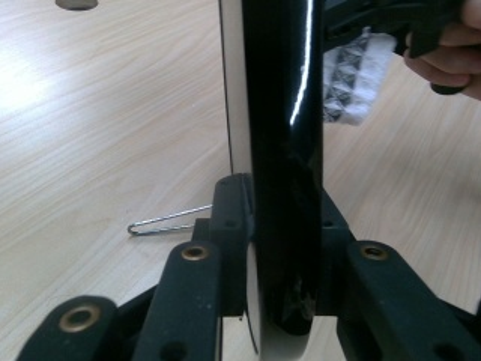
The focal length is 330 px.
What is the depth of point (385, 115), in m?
0.355
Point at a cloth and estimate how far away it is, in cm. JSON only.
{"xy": [356, 62], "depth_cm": 17.7}
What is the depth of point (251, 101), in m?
0.062
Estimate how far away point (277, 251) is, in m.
0.070
